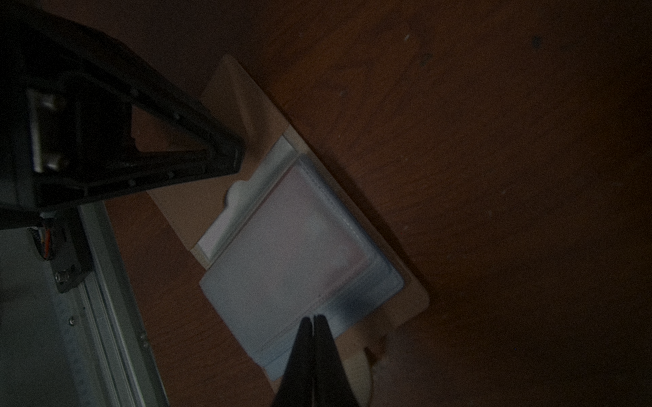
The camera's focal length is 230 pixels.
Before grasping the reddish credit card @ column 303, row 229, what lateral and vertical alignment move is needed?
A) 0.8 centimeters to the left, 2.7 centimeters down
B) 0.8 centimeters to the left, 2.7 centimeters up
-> B) 0.8 centimeters to the left, 2.7 centimeters up
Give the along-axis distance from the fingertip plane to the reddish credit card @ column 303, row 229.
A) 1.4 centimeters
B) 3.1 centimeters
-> B) 3.1 centimeters
